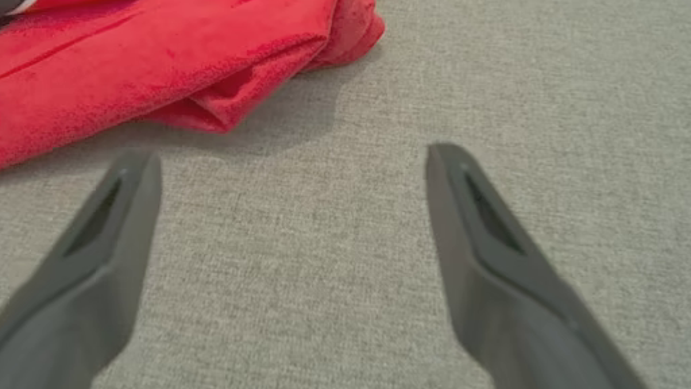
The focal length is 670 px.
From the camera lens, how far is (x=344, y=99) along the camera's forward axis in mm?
272

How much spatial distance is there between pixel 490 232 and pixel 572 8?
28.2 centimetres

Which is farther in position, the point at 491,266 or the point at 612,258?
the point at 612,258

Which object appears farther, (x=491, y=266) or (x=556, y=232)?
(x=556, y=232)

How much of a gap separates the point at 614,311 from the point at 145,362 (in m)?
0.138

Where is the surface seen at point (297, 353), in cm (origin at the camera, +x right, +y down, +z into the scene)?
(-1.4, 4.5, 19.6)

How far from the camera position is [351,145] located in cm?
25.3

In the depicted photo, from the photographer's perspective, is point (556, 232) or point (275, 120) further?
point (275, 120)

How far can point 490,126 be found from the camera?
0.265 m

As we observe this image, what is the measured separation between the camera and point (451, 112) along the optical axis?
27.0 centimetres

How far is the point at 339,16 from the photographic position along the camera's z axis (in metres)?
0.252

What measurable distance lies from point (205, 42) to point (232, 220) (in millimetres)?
62

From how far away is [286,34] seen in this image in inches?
8.76

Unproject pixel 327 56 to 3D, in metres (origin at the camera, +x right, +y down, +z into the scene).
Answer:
(-0.007, -0.056, 0.266)

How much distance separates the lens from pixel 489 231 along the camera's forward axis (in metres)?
0.093

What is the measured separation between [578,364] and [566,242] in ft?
0.526

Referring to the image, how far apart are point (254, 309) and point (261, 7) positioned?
107 millimetres

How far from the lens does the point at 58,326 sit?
7.4 centimetres

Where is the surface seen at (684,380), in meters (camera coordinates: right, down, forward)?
(0.092, 0.050, 0.200)

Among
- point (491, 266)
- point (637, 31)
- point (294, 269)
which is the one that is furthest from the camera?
point (637, 31)

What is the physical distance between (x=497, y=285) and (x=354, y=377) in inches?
4.59

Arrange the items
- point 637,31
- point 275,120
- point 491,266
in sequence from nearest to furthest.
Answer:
point 491,266 → point 275,120 → point 637,31

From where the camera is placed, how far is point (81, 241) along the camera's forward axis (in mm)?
86
